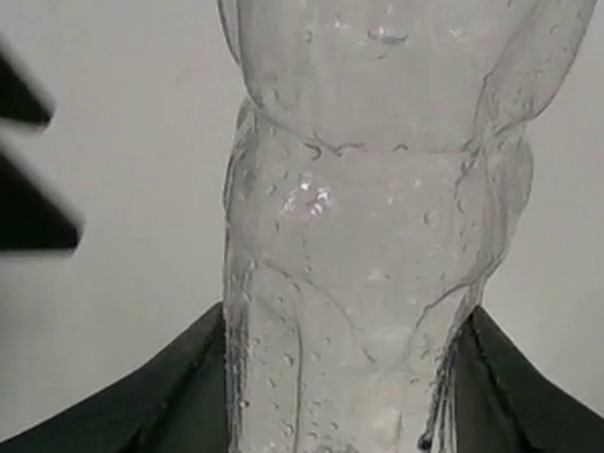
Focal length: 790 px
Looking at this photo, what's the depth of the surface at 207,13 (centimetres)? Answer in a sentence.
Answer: From where the picture was taken, the surface at 207,13 is about 61.7 cm away.
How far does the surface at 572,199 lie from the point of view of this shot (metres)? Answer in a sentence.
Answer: From where the picture was taken, the surface at 572,199 is about 0.537 m away.
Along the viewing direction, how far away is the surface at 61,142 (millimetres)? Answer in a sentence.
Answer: Along the camera's viewing axis, the surface at 61,142 is 564 mm out.
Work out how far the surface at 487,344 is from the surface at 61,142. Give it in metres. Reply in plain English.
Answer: Straight-line distance, the surface at 487,344 to the surface at 61,142: 0.489 m.
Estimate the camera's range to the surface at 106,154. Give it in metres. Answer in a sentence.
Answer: The surface at 106,154 appears at a camera distance of 0.559 m.
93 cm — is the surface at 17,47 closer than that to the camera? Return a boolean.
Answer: true
